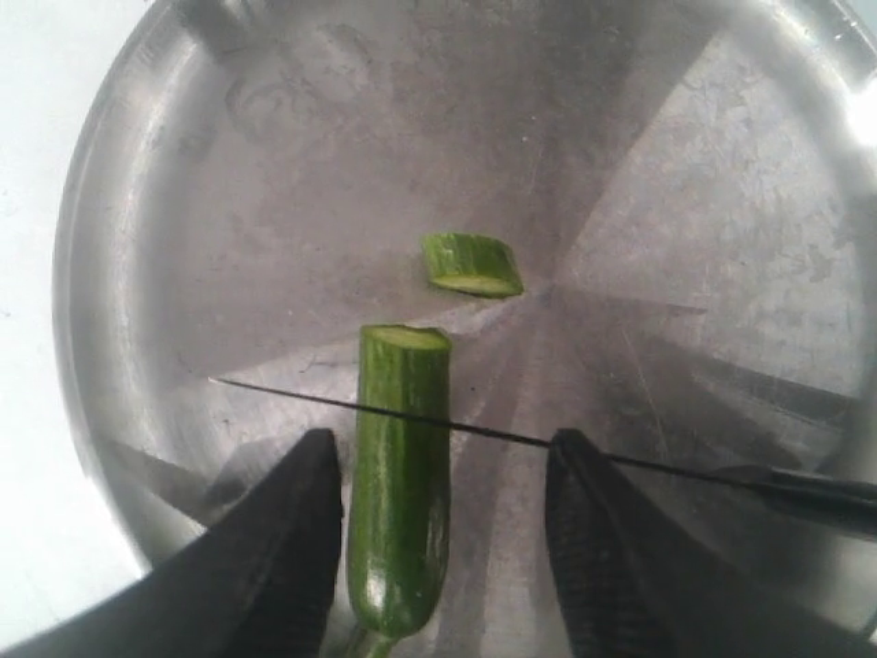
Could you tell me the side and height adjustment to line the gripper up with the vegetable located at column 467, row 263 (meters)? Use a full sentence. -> In its own frame, the gripper should go toward the vegetable located at column 467, row 263 by 0.01 meters to the right and 0.02 meters up.
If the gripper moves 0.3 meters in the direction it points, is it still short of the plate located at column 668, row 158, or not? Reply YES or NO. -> NO
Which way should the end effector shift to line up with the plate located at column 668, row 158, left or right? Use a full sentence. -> Horizontally, the plate located at column 668, row 158 is offset from the gripper to the right.
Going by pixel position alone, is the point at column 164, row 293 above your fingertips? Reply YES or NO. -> YES.
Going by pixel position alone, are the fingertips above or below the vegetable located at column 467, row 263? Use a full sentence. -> In the 2D image, the fingertips are below the vegetable located at column 467, row 263.
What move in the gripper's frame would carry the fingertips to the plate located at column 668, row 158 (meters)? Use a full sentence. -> The gripper should go 0.07 meters to the right, 0.04 meters up and 0.12 meters forward.
